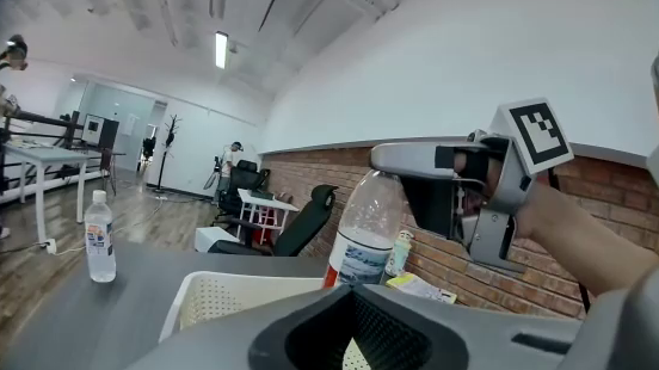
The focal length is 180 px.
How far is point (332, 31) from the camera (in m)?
1.973
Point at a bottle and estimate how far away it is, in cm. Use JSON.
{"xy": [364, 233], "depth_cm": 17.1}
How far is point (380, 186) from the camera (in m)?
0.173
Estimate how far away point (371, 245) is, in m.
0.170
